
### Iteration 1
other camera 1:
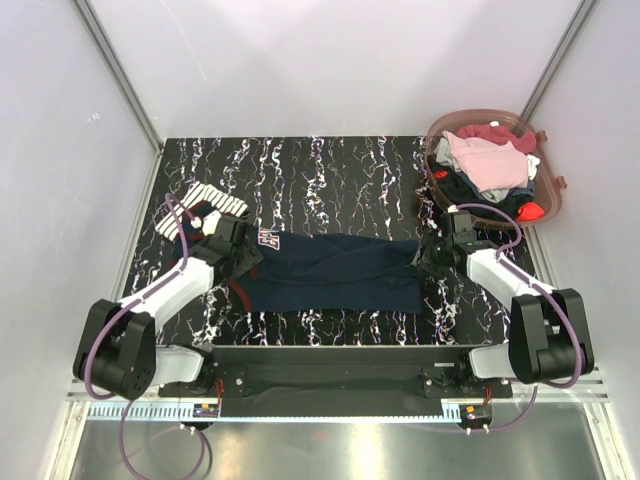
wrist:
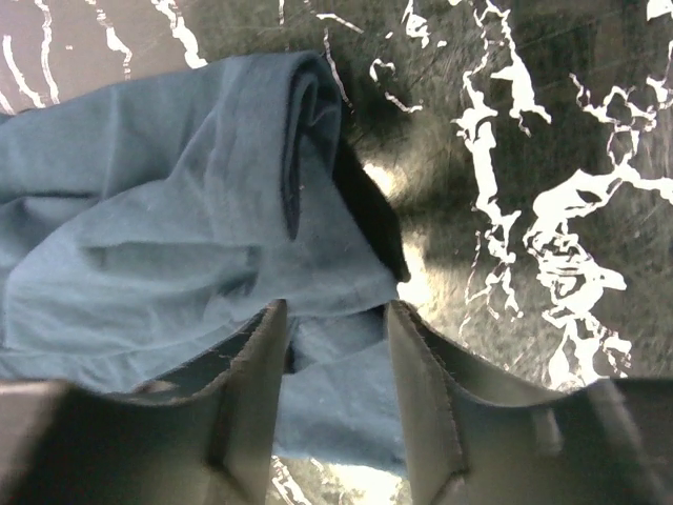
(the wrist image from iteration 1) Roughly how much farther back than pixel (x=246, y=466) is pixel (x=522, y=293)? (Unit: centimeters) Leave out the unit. 6.4
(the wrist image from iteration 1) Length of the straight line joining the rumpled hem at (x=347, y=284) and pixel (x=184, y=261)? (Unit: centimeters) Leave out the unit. 6.9

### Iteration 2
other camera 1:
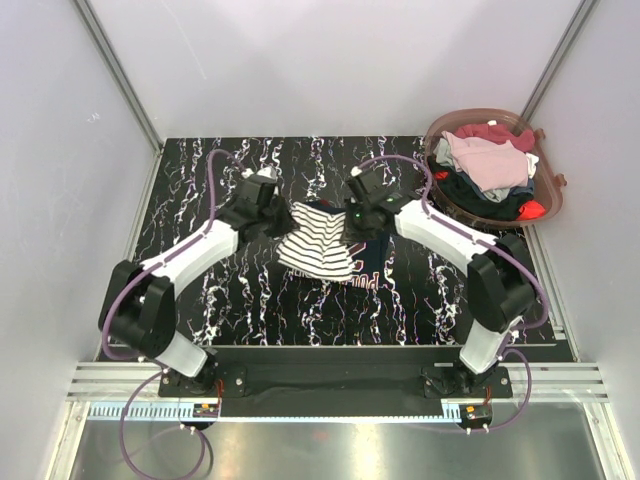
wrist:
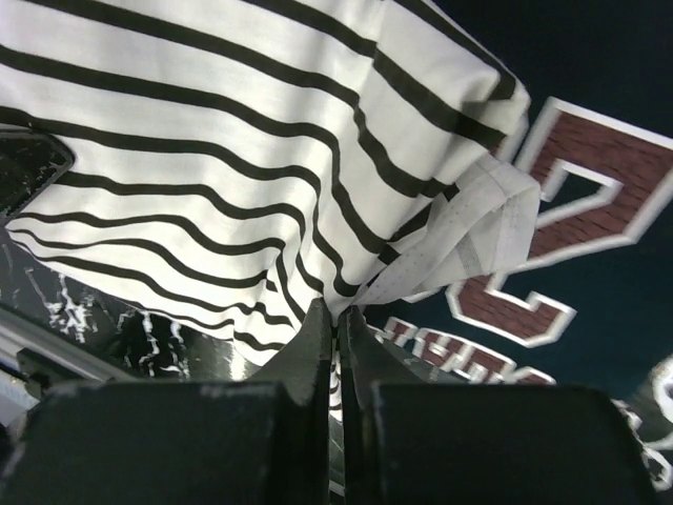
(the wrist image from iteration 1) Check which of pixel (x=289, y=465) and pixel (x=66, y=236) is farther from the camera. pixel (x=289, y=465)
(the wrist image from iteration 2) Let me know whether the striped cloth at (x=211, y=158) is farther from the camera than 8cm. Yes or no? Yes.
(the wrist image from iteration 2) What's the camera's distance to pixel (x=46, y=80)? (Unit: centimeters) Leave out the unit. 13.2
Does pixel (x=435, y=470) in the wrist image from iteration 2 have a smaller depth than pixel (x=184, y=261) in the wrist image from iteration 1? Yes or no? Yes.
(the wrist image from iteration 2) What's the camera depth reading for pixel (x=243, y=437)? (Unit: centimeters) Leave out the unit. 3.2
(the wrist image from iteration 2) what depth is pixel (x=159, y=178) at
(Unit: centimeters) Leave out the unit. 16.2
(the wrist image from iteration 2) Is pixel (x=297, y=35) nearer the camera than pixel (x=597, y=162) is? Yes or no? Yes.
